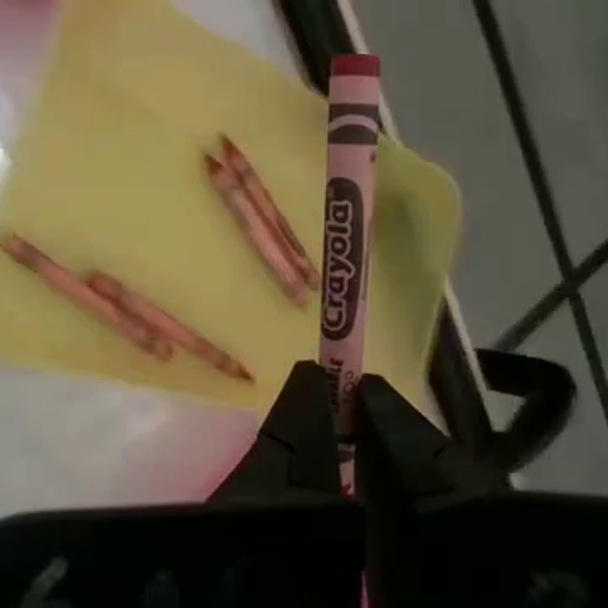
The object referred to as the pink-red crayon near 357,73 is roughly 6.3cm long.
